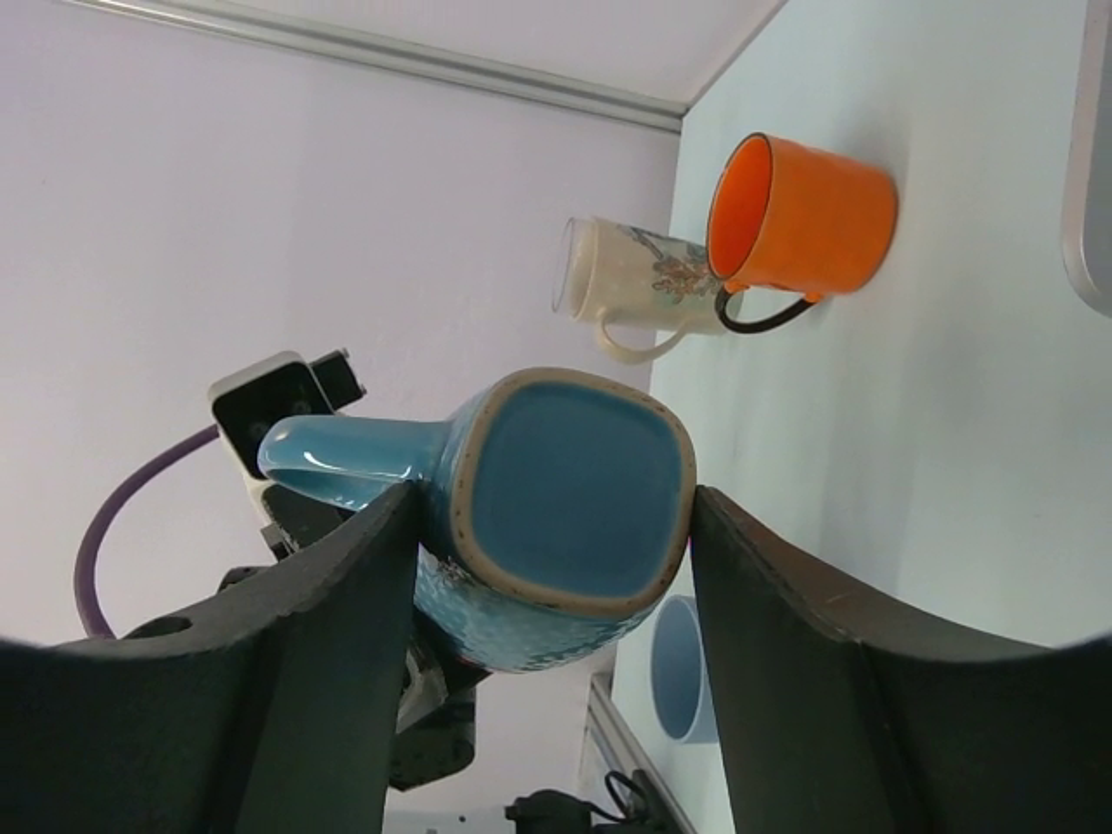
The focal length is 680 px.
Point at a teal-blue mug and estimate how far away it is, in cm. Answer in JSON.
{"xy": [558, 482], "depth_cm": 13.2}
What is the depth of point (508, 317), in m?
0.83
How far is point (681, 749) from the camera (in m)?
0.60
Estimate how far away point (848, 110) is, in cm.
46.5
